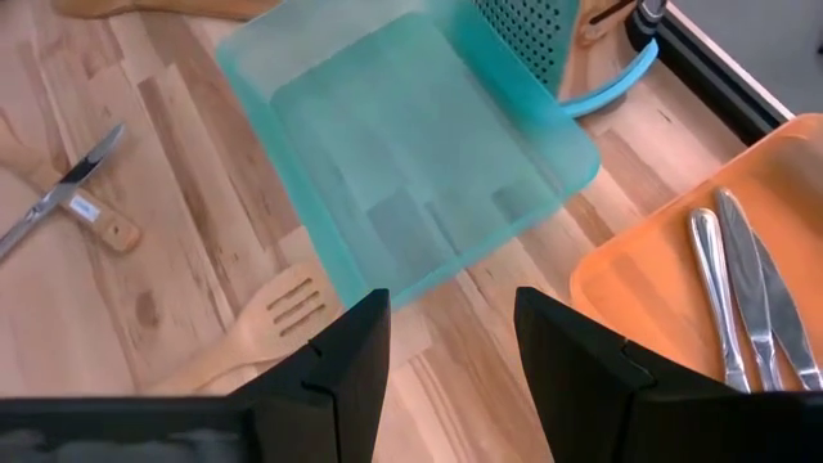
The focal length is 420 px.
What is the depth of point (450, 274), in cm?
31.9
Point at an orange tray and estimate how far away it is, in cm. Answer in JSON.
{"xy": [643, 275], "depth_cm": 29.8}
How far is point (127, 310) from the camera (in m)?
0.346
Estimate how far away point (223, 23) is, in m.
0.424
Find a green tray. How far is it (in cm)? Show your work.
Position in the image: (400, 169)
Edge pixels: (287, 187), (512, 54)
Size in the image = sqrt((512 - 287)^2 + (187 - 54)^2) = 261 px
Real size ≈ 21.2 cm
Depth = focal length * real size / size in the image = 420 * 21.2 / 261 = 34.1 cm
